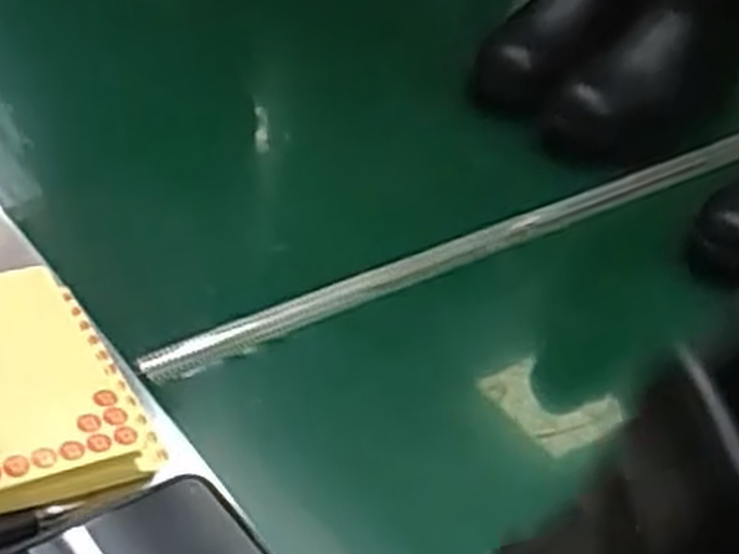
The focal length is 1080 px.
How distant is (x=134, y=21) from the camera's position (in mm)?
1312

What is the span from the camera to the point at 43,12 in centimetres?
141.5

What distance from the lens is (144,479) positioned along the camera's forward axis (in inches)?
21.16

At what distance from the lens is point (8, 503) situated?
49.4 cm

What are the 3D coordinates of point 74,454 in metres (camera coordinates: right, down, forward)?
(-0.144, 0.086, 0.511)

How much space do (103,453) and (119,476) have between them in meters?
0.017

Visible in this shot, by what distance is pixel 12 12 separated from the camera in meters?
1.485

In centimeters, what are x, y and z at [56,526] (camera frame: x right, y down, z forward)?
(-15.1, 12.0, 50.1)

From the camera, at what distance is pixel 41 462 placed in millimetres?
503

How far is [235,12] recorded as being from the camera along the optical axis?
130.2cm

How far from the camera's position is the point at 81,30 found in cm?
139.5

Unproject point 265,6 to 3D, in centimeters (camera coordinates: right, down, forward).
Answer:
(-12.5, -31.0, 129.4)

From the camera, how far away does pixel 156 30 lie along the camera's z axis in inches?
51.74
